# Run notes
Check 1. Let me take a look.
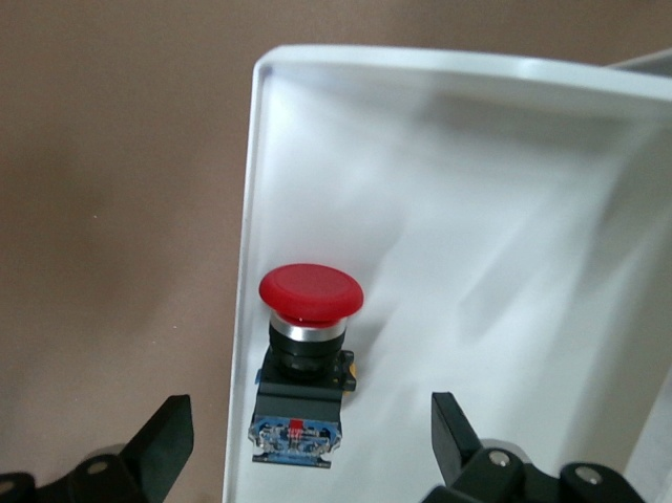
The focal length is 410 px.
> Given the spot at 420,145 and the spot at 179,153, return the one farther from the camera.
The spot at 179,153
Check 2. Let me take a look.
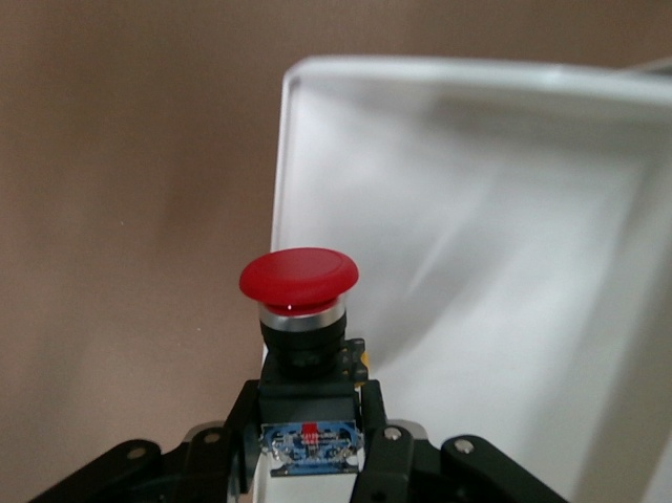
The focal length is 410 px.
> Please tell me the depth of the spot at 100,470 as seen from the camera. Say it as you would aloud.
Four inches
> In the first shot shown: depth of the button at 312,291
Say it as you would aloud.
Eight inches
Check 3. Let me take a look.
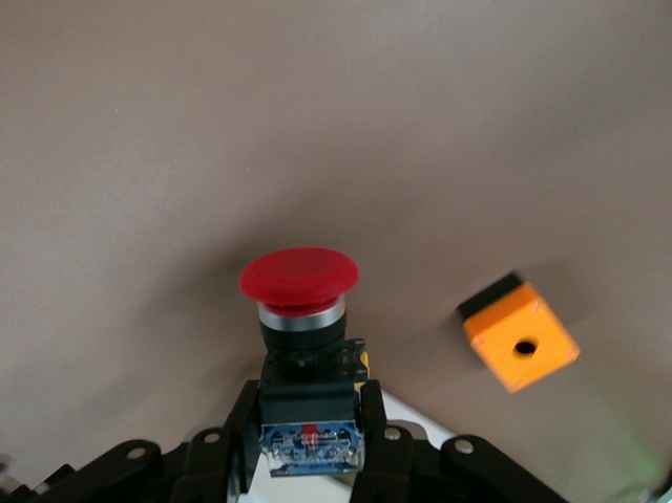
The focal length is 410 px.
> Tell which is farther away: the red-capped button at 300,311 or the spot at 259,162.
The spot at 259,162
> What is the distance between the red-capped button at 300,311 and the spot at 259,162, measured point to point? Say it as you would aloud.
Eleven inches
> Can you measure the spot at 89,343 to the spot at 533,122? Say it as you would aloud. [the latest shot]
Twenty-one inches
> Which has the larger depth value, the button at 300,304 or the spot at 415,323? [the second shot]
The spot at 415,323
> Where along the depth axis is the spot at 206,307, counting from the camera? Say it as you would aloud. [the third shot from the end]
Thirteen inches
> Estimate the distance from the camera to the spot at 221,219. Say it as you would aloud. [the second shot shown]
Thirteen inches
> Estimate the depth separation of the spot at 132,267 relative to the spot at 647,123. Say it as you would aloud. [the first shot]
Five inches
